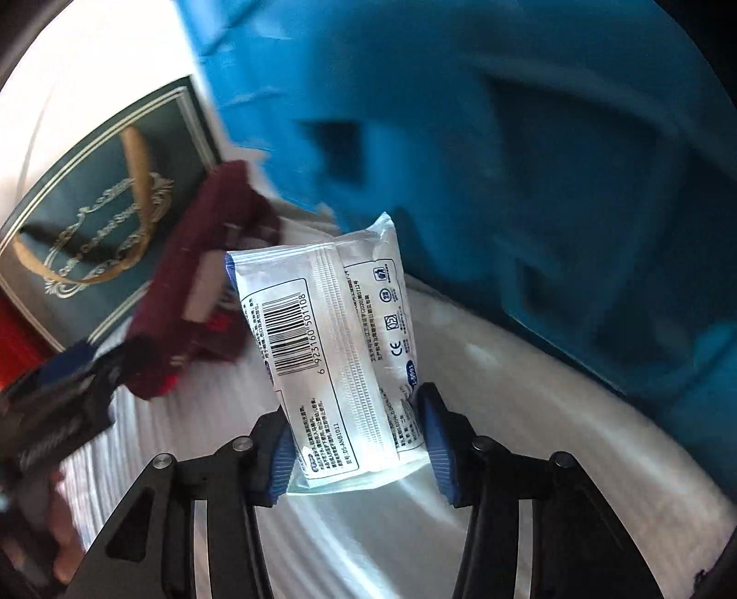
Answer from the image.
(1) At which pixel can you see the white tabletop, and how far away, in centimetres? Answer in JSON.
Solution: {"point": [529, 437], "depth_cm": 9}
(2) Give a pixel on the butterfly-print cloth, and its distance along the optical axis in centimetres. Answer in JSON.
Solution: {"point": null, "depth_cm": null}
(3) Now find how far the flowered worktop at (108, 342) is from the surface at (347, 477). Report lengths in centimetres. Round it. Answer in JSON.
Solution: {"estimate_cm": null}
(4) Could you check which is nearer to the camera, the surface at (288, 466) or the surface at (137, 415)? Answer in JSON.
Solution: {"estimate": "surface at (288, 466)"}
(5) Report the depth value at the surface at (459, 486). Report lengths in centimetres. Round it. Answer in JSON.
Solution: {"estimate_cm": 6}
